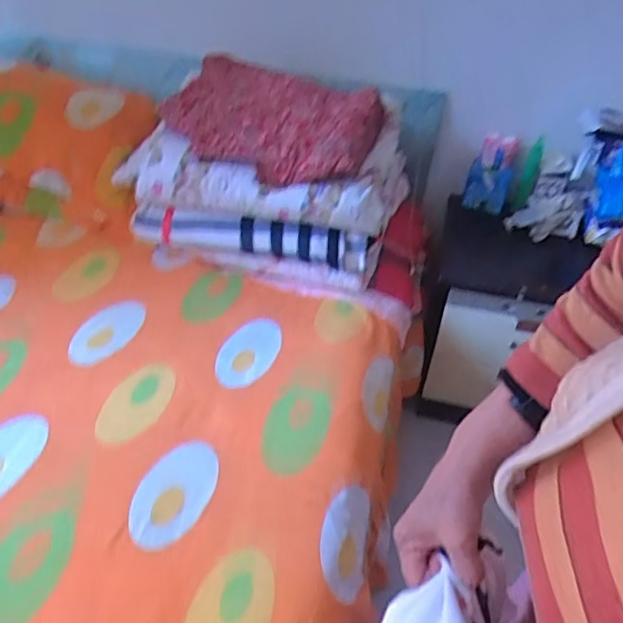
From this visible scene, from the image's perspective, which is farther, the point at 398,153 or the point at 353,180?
the point at 398,153

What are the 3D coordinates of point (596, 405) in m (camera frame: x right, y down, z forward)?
(0.129, 0.042, 0.260)

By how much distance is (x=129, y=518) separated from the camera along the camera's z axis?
88.1 cm

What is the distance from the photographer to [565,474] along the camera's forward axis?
289 mm

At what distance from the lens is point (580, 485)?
277 mm

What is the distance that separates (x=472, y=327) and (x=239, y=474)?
80.7 cm

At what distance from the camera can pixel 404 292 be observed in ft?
4.871

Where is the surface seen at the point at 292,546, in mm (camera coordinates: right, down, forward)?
(-29, 365, 895)

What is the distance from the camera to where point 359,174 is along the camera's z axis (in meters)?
1.262

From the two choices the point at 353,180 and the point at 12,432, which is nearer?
the point at 12,432

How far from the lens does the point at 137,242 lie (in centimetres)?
159.8

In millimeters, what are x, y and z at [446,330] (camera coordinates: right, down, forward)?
(365, 50, 1561)

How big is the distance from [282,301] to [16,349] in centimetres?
59.1

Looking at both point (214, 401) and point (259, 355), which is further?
point (259, 355)

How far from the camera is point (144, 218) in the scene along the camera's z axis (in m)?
1.428

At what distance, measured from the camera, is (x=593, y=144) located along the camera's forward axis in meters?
1.497

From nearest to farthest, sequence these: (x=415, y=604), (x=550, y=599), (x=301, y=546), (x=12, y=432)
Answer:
(x=550, y=599), (x=415, y=604), (x=301, y=546), (x=12, y=432)

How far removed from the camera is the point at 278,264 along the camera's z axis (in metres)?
1.411

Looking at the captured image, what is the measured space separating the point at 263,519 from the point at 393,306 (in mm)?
700

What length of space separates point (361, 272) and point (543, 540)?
3.567ft

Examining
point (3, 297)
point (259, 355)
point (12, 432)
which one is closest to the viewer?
point (12, 432)

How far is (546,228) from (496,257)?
7.09 inches

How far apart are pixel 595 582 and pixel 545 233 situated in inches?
57.12
